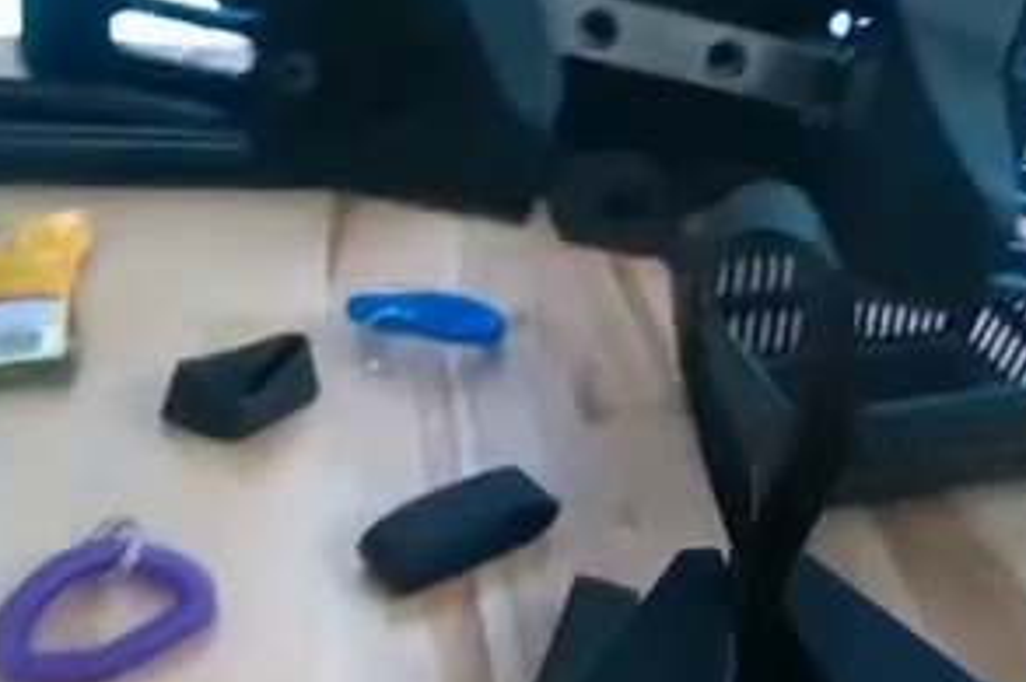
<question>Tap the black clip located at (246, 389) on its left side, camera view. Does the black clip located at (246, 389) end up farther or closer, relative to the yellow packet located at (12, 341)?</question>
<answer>Farther.</answer>
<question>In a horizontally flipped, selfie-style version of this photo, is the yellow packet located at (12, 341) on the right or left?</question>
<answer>Right.</answer>
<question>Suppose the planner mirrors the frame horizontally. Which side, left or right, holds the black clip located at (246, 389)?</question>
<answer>Right.</answer>
